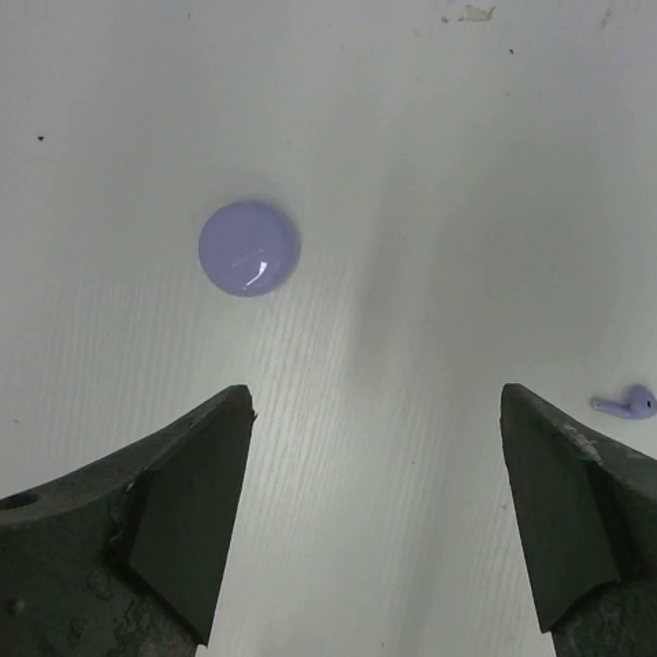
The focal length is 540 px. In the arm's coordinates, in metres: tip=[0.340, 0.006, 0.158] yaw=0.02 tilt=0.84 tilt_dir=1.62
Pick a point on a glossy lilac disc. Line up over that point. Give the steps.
Glossy lilac disc: pixel (248, 247)
Spot straight below the gripper: (387, 350)
Offset right in the picture ≈ -0.071 m
Offset up in the picture ≈ 0.056 m
Picture right, in the arm's axes = (cos(yaw), sin(yaw)) = (cos(0.02), sin(0.02)) = (1.000, 0.020)
Picture up, in the arm's axes = (-sin(yaw), cos(yaw)) = (-0.020, 1.000)
Move = offset right × picture right + offset up × picture up = -0.071 × (1.000, 0.020) + 0.056 × (-0.020, 1.000) = (-0.072, 0.055) m
New position = tip + move = (0.340, 0.006) + (-0.072, 0.055) = (0.268, 0.061) m
Length of the move = √((-0.072)² + 0.055²) = 0.091 m
Lined up to begin with (within 0.02 m)? 0.091 ≥ 0.02, so no
